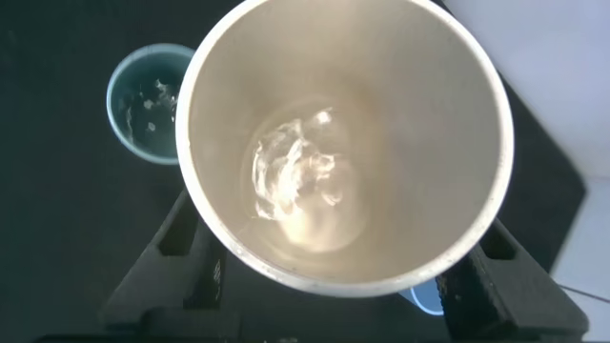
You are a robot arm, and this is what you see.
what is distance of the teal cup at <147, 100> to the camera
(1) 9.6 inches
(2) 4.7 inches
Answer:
1
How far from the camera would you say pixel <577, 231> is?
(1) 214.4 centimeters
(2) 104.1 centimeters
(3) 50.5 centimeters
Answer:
3
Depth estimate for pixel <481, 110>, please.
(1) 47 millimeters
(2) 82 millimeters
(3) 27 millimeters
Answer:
2
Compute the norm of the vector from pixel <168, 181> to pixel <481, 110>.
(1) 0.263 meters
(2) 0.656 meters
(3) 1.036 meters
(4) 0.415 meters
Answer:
1
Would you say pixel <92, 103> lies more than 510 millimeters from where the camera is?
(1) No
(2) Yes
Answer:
1
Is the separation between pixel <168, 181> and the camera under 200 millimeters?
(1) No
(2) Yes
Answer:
1
